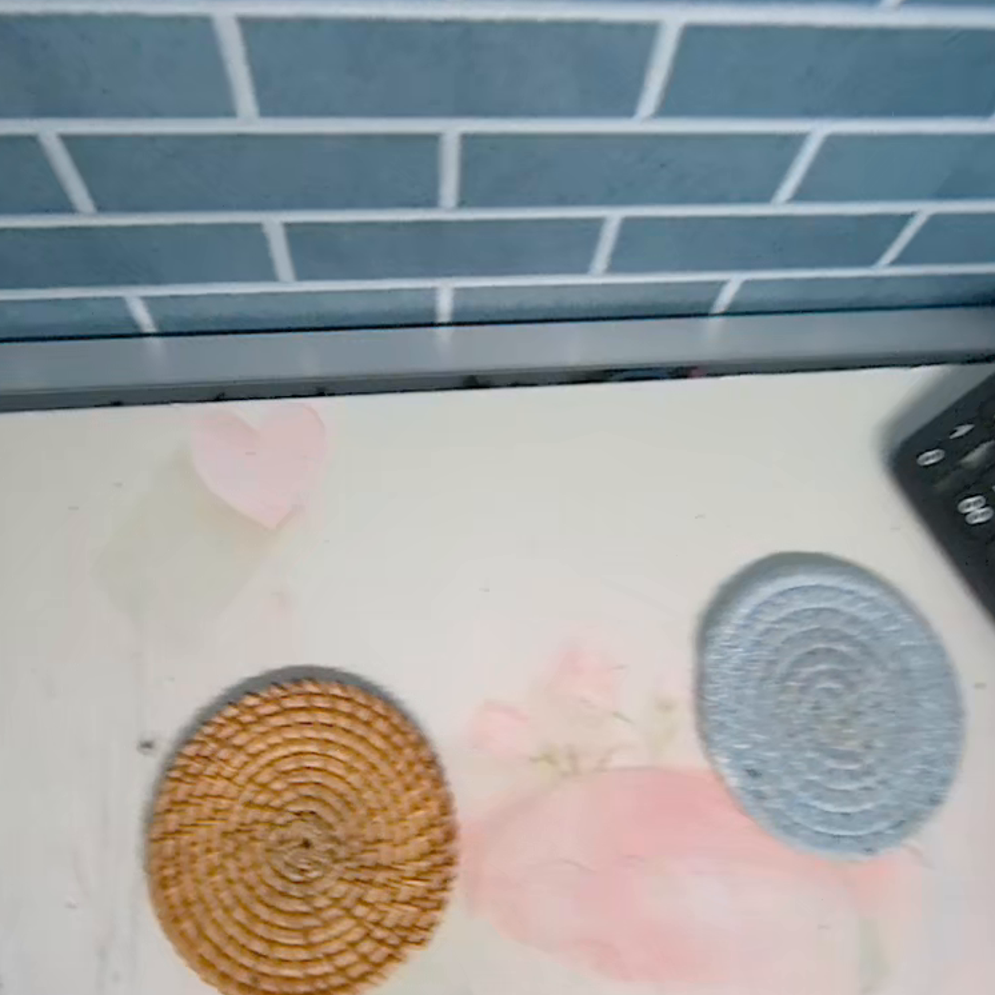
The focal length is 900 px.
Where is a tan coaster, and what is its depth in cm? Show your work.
Location: (306, 803)
Opposite edges: (148, 844), (454, 844)
Size in the image = 454 − 148 = 306 px
Actual size ≈ 10.5 cm
Distance = focal length × actual size / size in the image = 900 × 10.5 / 306 = 30.9 cm
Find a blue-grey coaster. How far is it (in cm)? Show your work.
Location: (830, 714)
Opposite edges: (719, 772), (934, 633)
Size in the image = √((934 − 719)² + (772 − 633)²) = 256 px
Actual size ≈ 10.5 cm
Distance = focal length × actual size / size in the image = 900 × 10.5 / 256 = 36.9 cm
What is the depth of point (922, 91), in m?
0.29
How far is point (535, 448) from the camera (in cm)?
36.1
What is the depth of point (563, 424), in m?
0.36
